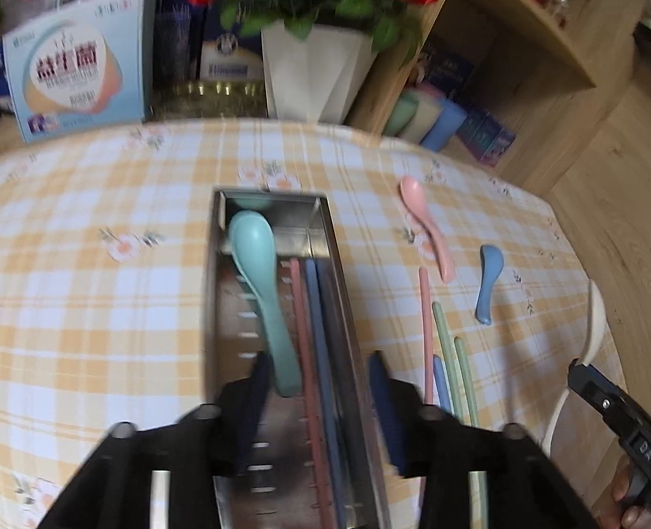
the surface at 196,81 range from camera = 46.7 centimeters.
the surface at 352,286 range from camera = 25.6 centimeters.
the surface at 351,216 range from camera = 30.8 centimeters.
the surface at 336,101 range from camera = 36.8 centimeters.
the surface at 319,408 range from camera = 18.6 centimeters.
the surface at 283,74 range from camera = 32.4 centimeters.
